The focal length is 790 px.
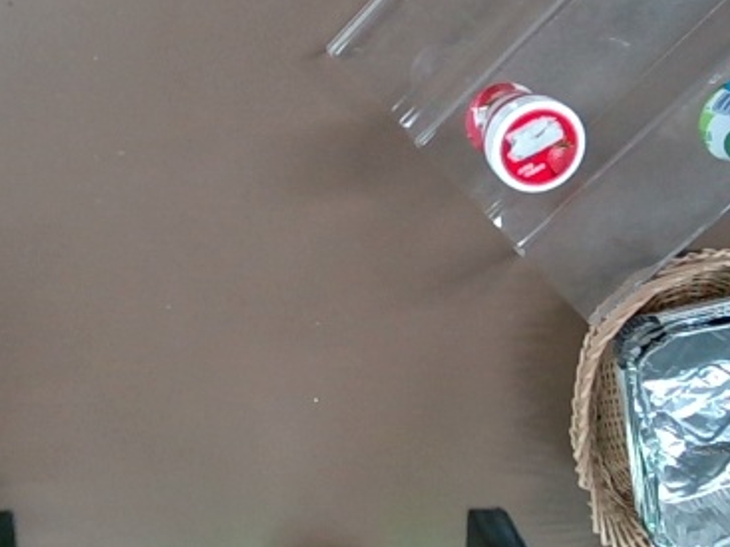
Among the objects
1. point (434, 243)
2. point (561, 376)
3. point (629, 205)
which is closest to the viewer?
point (629, 205)

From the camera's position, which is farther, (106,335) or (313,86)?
(106,335)

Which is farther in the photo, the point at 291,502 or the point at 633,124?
the point at 291,502

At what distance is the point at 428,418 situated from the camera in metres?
0.710

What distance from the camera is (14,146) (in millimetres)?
586

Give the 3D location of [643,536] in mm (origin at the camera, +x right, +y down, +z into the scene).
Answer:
(228, 216, 686)

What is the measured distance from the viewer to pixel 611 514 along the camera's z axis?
26.71 inches

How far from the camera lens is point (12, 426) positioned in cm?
67.8

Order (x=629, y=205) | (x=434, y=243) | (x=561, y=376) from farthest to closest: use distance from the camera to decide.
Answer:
(x=561, y=376) > (x=434, y=243) > (x=629, y=205)

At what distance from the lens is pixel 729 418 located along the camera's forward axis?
25.17 inches

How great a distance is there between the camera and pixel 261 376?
0.679 m

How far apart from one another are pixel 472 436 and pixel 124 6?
1.521ft

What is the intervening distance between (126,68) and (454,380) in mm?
376

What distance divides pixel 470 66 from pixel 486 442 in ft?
1.094

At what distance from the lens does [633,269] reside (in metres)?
0.611

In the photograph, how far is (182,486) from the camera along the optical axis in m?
0.715

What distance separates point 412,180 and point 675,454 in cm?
29.2

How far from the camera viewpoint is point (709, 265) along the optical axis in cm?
61.8

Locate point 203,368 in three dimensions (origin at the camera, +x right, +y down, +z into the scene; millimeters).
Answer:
(-138, 82, 671)

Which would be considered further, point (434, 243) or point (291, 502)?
point (291, 502)

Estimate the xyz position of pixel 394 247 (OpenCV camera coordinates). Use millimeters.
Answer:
(23, -21, 645)

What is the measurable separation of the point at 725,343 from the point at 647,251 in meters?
0.095

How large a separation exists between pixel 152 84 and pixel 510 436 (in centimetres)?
43.2
